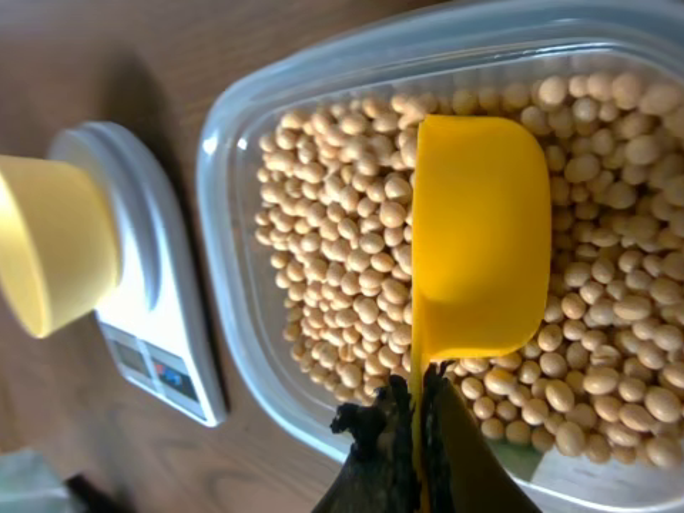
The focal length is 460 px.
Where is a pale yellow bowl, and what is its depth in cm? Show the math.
Position in the image: (42, 211)
Edge pixels: (24, 159), (77, 317)
Span in the image = sqrt((77 - 24)**2 + (317 - 159)**2) = 167 px
Physical span ~ 9.8 cm
Depth = focal length * physical span / span in the image = 460 * 9.8 / 167 = 27.0 cm
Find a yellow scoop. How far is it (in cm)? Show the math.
Position in the image: (482, 187)
Edge pixels: (480, 357), (482, 118)
Span in the image = sqrt((482 - 480)**2 + (357 - 118)**2) = 239 px
Physical span ~ 5.4 cm
Depth = focal length * physical span / span in the image = 460 * 5.4 / 239 = 10.4 cm
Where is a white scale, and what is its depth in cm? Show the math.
Position in the image: (148, 312)
Edge pixels: (94, 122), (184, 412)
Span in the image = sqrt((184 - 94)**2 + (412 - 122)**2) = 304 px
Physical span ~ 21.9 cm
Depth = focal length * physical span / span in the image = 460 * 21.9 / 304 = 33.1 cm
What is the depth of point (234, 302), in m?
0.163
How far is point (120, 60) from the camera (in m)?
0.312
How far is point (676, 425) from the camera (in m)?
0.101
